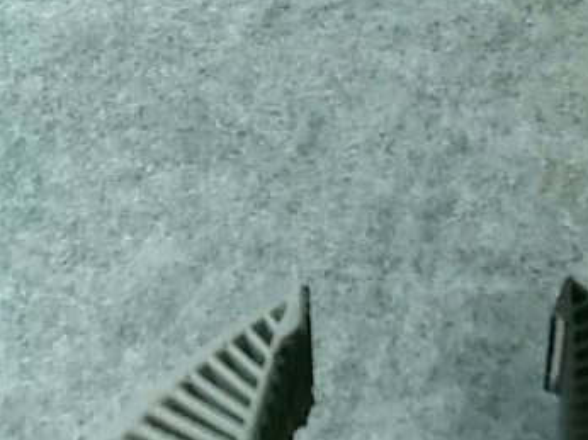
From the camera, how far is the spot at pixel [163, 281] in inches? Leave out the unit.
7.0
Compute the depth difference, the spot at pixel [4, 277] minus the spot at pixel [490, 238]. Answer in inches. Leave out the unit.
1.1
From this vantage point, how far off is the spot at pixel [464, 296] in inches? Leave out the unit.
6.2
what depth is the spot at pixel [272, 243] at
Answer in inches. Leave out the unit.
6.8
